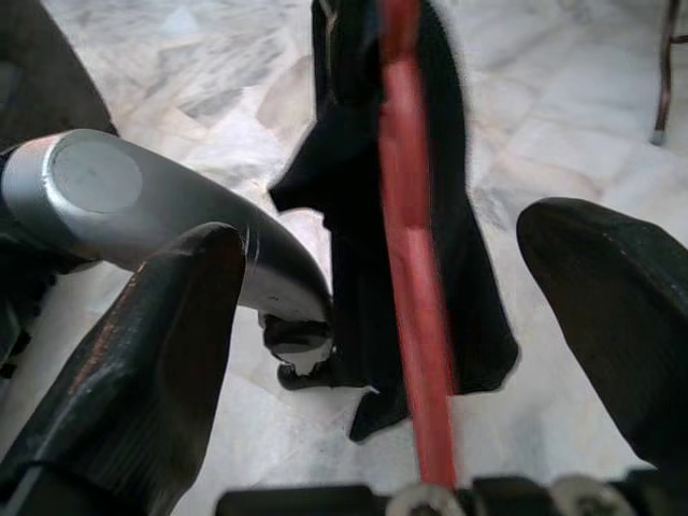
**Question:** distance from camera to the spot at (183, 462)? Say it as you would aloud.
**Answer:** Seven centimetres.

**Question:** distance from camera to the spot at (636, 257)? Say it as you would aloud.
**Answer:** Seven centimetres.

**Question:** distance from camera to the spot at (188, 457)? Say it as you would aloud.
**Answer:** Seven centimetres.

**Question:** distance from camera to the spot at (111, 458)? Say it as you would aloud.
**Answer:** Six centimetres.

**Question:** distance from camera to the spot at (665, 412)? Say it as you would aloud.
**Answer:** Six centimetres.

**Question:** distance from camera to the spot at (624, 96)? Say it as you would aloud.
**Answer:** Ninety-two centimetres.

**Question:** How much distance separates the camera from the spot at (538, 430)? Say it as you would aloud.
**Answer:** Sixty-eight centimetres.

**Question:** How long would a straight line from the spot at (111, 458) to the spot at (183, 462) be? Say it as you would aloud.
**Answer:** One centimetre.

